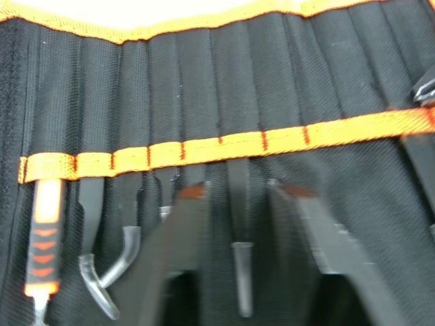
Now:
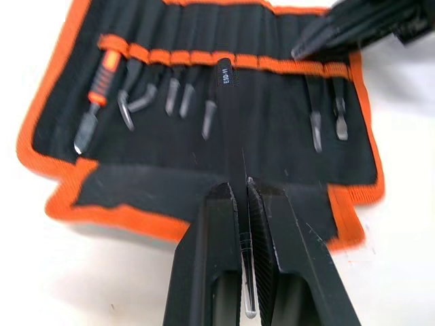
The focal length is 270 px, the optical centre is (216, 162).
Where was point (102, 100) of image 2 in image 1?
[52, 287]
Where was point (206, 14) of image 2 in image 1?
[191, 51]
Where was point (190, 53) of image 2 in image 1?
[182, 145]
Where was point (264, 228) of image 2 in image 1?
on the gripper
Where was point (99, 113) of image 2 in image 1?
[52, 309]
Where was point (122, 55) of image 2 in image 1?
[66, 181]
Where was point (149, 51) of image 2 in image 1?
[112, 156]
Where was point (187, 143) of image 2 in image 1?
out of view
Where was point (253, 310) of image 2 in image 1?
out of view
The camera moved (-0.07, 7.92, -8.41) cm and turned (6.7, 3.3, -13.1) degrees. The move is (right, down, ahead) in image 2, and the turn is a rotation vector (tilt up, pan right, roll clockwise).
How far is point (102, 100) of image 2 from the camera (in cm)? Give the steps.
Same point in image 1: (52, 287)
Lens distortion: small
Corrected for the turn = (52, 287) rotated by (-6.7, -3.3, 13.1) degrees = (-11, 286)
Disparity in y = 286 − 100 = 186 px
Pixels from centre = 286 − 162 = 124 px
Depth = (focal length × move down − pixels from centre × move ahead) ÷ disparity = (270 × 7.92 − 124 × (-8.41)) ÷ 186 = (2138.4 − (-1042.84)) ÷ 186 = 3181.24 ÷ 186 = 17.1 cm
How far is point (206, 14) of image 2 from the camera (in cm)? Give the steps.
Same point in image 1: (191, 51)
Lens distortion: small
Corrected for the turn = (191, 51) rotated by (-6.7, -3.3, 13.1) degrees = (198, 81)
Disparity in y = 81 − 14 = 67 px
Pixels from centre = 81 − 162 = -81 px
Depth = (focal length × move down − pixels from centre × move ahead) ÷ disparity = (270 × 7.92 − (-81) × (-8.41)) ÷ 67 = (2138.4 − 681.21) ÷ 67 = 1457.19 ÷ 67 = 21.7 cm
